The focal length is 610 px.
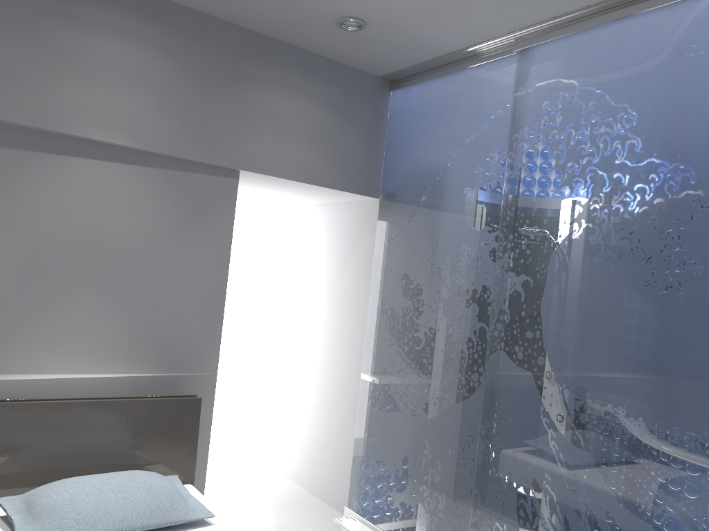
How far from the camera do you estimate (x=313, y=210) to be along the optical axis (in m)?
4.52

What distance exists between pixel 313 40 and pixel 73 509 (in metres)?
2.51

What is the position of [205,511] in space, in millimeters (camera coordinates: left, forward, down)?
(613, 2523, 1014)

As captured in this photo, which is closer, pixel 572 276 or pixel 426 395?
pixel 572 276

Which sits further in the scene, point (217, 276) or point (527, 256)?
point (217, 276)

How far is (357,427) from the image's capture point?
379 centimetres

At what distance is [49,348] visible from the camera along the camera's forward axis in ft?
9.23

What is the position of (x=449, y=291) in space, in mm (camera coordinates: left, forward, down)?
(-504, 3249, 137)

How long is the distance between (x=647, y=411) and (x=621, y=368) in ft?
0.60

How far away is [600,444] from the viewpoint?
2.44 metres

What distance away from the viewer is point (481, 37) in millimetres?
3064

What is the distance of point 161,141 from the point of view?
3021 millimetres

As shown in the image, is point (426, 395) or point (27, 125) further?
point (426, 395)

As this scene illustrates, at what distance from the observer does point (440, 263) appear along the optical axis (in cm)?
333

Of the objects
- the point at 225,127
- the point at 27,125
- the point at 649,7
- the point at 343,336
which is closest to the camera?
the point at 649,7

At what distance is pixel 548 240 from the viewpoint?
2.74 metres

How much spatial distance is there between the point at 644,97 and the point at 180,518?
248cm

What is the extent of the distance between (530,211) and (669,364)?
913 mm

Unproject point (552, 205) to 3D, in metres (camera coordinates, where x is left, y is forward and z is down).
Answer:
(-0.88, 2.74, -0.27)

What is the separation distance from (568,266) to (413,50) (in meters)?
1.48

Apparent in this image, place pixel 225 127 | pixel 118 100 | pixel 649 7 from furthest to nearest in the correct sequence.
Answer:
pixel 225 127, pixel 118 100, pixel 649 7

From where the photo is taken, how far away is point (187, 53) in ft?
10.1

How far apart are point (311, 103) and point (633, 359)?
219cm
